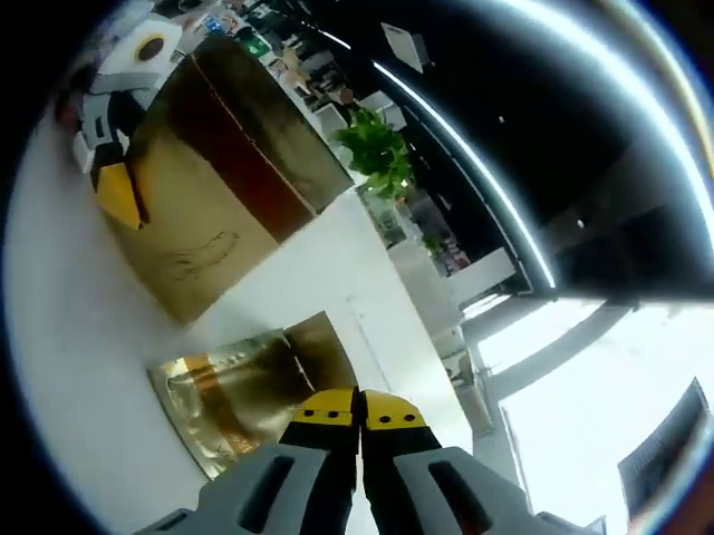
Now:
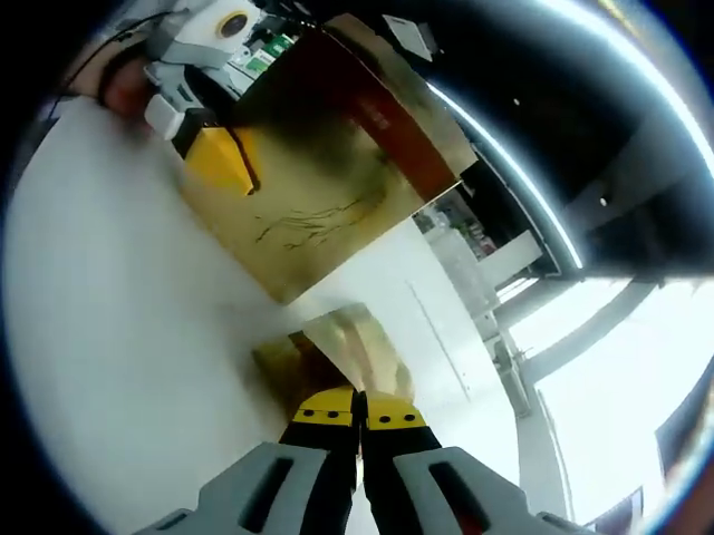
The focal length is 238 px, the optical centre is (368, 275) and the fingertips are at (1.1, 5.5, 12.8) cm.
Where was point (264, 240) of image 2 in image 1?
[157, 272]
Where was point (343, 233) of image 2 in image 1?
[218, 266]
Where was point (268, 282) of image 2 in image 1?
[171, 306]
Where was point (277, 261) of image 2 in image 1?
[173, 289]
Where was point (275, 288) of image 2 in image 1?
[177, 312]
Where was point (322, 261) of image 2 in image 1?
[208, 289]
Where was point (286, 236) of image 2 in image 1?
[169, 271]
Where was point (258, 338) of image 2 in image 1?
[159, 359]
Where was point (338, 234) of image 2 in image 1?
[215, 267]
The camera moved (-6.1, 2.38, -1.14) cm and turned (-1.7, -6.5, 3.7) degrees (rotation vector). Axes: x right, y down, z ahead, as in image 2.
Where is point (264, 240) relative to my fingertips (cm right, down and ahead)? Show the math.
In image 1: (157, 272)
Lens distortion: too large to triangulate
Depth by eye ~ 14.2 cm
Right of the camera ~ -6.7 cm
Down from the camera ~ -2.3 cm
From the fingertips = (right, down, depth) - fingertips = (-6.7, -2.3, 14.2) - (1.1, 5.5, 12.8) = (-7.8, -7.8, 1.4) cm
Would closing now pinch that exact spot? no
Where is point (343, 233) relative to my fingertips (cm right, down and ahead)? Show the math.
In image 1: (218, 266)
Lens distortion: too large to triangulate
Depth by eye ~ 13.6 cm
Right of the camera = (x - centre x) * depth / focal length = (343 - 368) * 13.6 / 238 = -1.4 cm
Down from the camera = (y - centre y) * depth / focal length = (233 - 275) * 13.6 / 238 = -2.4 cm
From the fingertips = (right, down, depth) - fingertips = (-1.4, -2.4, 13.6) - (1.1, 5.5, 12.8) = (-2.5, -7.9, 0.8) cm
Would closing now pinch that exact spot? no
